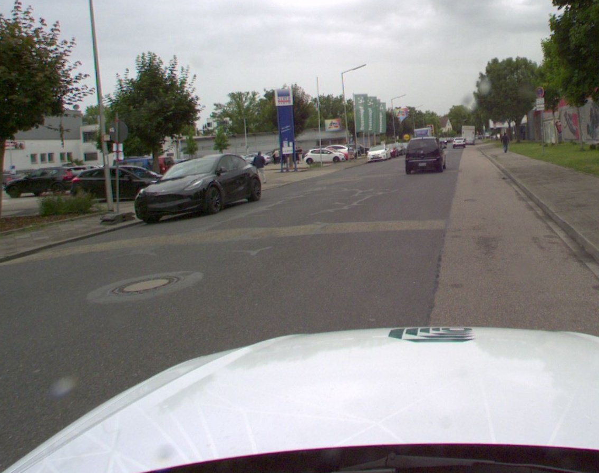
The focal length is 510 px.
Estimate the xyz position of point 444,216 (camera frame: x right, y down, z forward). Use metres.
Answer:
(2.78, -0.33, 9.47)

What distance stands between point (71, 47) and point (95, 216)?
5.10 meters

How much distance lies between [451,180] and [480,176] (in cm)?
175

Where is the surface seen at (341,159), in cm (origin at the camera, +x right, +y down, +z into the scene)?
(428, -720, 4907)

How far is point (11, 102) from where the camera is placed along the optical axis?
16.2 m

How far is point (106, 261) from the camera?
349 inches

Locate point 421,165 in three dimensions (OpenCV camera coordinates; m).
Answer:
(5.27, -2.88, 21.33)

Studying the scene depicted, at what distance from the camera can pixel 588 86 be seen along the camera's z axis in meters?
14.6

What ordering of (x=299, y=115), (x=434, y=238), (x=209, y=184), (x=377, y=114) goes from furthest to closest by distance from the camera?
1. (x=377, y=114)
2. (x=299, y=115)
3. (x=209, y=184)
4. (x=434, y=238)

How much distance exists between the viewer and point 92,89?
17755mm

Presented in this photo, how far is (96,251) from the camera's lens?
34.0ft

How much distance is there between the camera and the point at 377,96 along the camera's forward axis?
56.0 metres

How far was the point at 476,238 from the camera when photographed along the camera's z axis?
24.1 ft

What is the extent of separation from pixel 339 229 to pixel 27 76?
11.5m

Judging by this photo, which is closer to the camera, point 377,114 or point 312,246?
point 312,246

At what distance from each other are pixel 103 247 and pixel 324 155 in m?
39.8

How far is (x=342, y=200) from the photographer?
1373 centimetres

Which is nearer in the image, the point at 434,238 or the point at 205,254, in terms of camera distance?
the point at 434,238

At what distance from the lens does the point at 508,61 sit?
176ft

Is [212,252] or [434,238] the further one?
[212,252]

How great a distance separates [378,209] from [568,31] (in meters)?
9.70

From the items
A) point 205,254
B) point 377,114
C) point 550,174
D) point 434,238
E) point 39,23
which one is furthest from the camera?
point 377,114

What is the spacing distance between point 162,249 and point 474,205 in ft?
20.4
